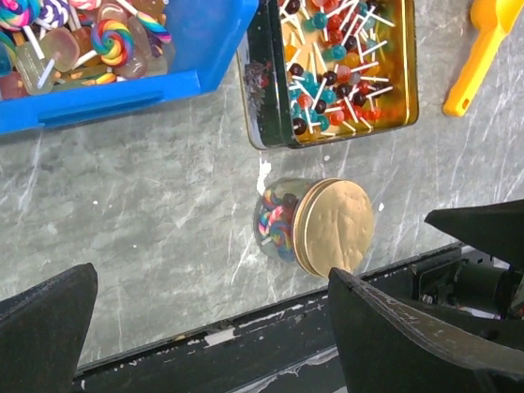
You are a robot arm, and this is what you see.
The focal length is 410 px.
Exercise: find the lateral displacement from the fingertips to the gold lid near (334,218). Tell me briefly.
Best guess: 92 mm to the right.
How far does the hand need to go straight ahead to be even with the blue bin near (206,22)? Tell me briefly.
I'd say 161 mm.
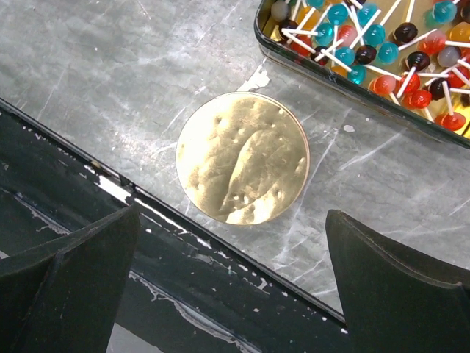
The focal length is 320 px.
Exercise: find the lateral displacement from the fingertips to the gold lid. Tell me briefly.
Best guess: 5 mm to the right.
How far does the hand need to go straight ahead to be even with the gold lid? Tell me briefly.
I'd say 56 mm.
